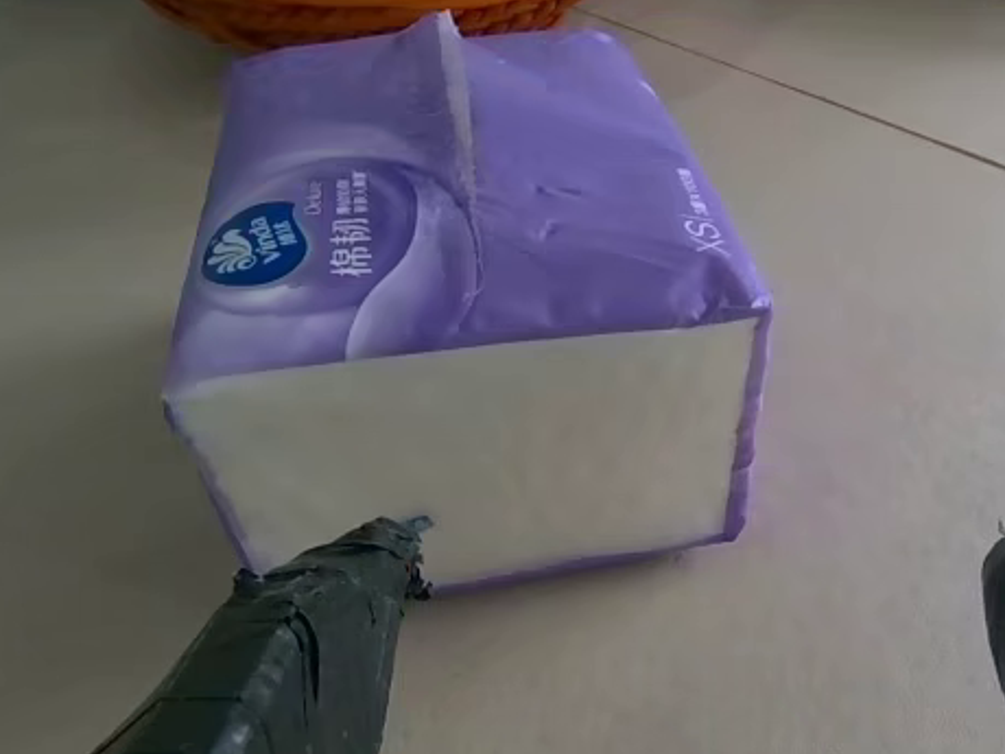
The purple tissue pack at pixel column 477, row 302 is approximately 95 mm in width.
